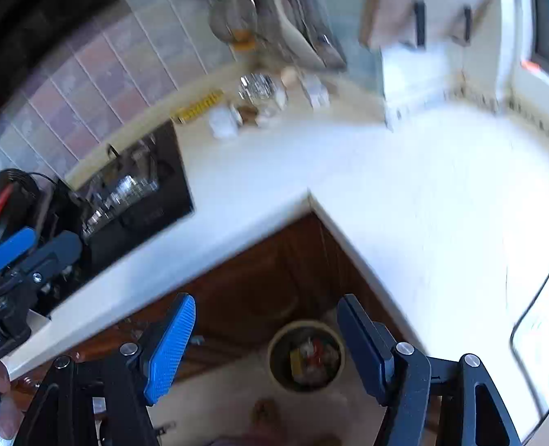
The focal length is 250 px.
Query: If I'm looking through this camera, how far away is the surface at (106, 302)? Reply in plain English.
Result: In camera coordinates, the surface at (106, 302) has a depth of 346 mm.
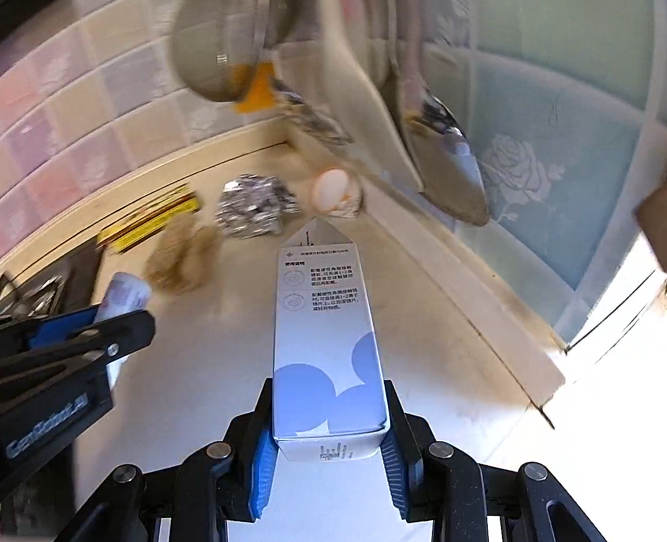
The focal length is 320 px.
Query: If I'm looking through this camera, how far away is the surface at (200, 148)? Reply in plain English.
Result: In camera coordinates, the surface at (200, 148) has a depth of 487 mm.
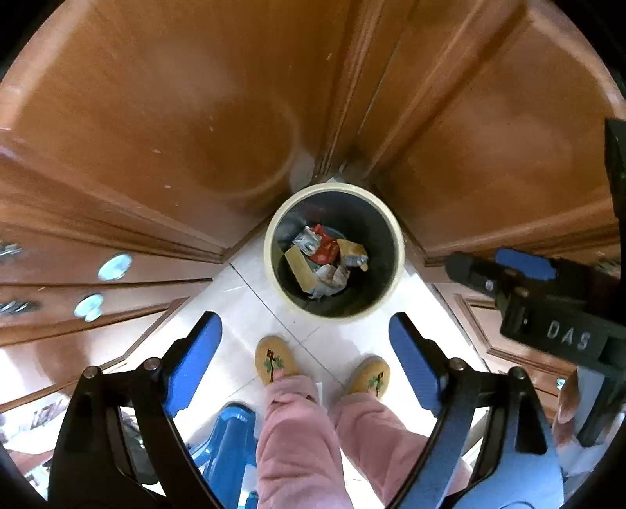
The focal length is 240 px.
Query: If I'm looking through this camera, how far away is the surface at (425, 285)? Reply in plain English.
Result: In camera coordinates, the surface at (425, 285) has a depth of 643 mm.
